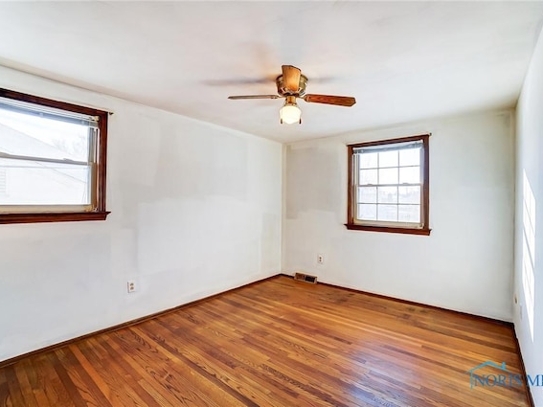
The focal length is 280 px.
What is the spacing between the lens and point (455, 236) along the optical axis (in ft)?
10.8

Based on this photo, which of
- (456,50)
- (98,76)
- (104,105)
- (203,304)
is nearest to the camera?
(456,50)

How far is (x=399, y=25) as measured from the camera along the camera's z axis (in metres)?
1.58

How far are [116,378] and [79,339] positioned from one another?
792 millimetres

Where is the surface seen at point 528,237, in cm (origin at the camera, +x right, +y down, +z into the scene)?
(193, 25, 212)

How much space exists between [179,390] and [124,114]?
2541 millimetres

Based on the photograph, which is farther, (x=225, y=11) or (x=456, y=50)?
(x=456, y=50)

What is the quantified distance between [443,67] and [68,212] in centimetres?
331

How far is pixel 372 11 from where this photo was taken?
1.46 meters

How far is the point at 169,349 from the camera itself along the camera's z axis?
2.39m

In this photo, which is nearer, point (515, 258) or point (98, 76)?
point (98, 76)

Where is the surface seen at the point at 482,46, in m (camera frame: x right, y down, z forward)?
(1.35, -1.01, 1.80)

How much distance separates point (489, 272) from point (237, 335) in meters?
2.83

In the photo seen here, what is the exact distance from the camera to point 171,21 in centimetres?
155

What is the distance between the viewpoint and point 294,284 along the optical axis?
4341mm

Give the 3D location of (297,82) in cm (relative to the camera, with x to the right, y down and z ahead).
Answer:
(19, -89, 204)

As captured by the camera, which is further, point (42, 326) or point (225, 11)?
point (42, 326)

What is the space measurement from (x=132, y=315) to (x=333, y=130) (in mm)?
3384

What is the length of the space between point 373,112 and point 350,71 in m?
1.12

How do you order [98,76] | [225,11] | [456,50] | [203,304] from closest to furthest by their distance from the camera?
1. [225,11]
2. [456,50]
3. [98,76]
4. [203,304]

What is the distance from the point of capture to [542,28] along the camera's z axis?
1576 mm

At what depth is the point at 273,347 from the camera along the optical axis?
8.07 feet

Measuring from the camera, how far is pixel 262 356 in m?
2.30
